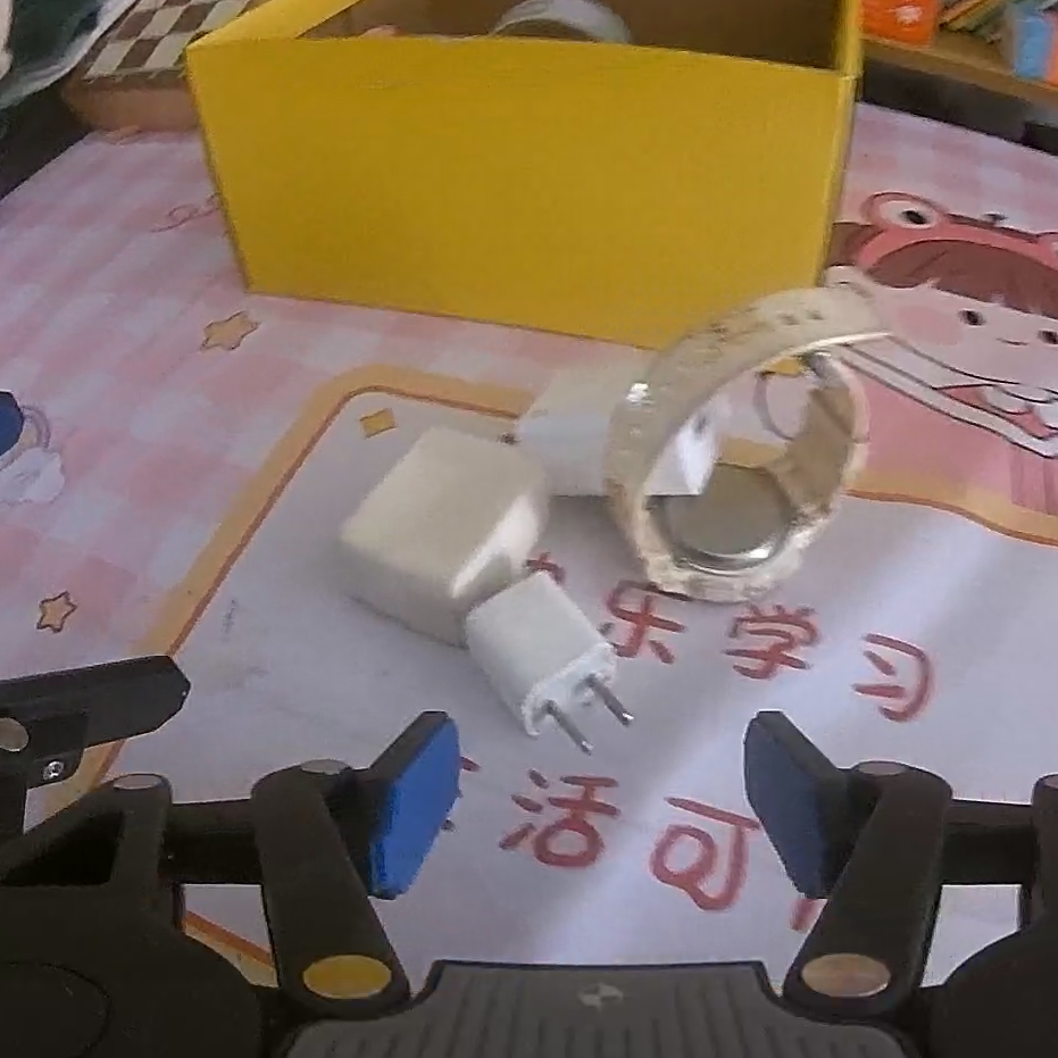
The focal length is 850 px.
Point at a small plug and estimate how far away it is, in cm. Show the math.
Position in the image: (535, 650)
Endpoints: (501, 700), (598, 631)
Apparent size = √((598 - 501)² + (700 - 631)²) = 119 px
True size ≈ 2.9 cm
Depth = focal length × true size / apparent size = 850 × 2.9 / 119 = 20.7 cm
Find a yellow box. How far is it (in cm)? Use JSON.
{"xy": [533, 148], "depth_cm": 25.4}
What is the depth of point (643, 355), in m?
0.307
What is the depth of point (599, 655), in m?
0.205
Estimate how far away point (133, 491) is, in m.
0.270
